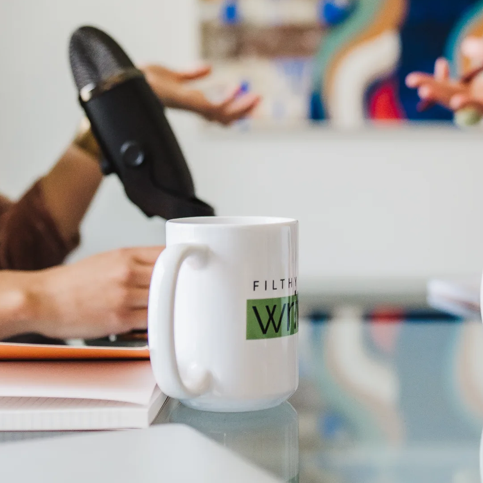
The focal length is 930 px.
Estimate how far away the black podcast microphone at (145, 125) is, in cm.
91.7
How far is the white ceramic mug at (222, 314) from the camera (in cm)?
64.2
